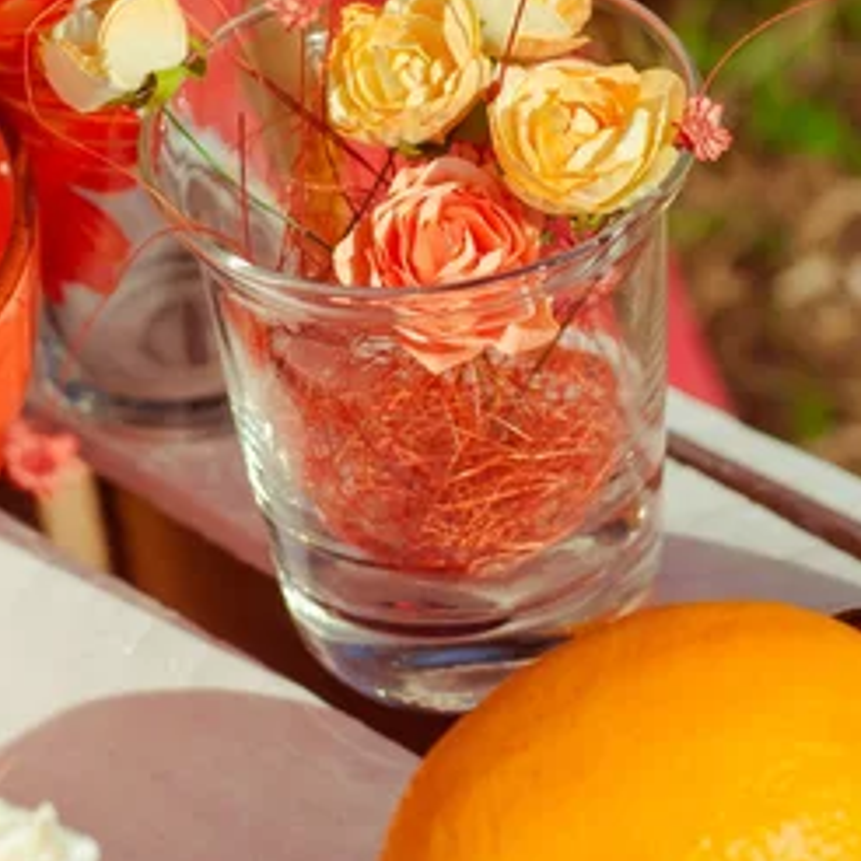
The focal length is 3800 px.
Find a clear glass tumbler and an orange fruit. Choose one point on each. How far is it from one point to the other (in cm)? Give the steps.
Clear glass tumbler: at (383, 393), depth ≈ 55.6 cm
Orange fruit: at (673, 848), depth ≈ 47.8 cm
Gap in the image plane ≈ 6.5 cm
Depth gap = 55.6 − 47.8 = 7.8 cm
Total distance = √(gap in the image plane² + depth gap²) = √(6.5² + 7.8²) = 10.2 cm
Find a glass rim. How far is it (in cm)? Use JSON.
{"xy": [456, 288], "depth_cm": 53.1}
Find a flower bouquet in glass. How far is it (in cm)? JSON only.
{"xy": [425, 250], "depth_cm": 53.6}
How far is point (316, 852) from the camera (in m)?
0.57
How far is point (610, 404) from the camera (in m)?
0.58
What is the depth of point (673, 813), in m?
0.48
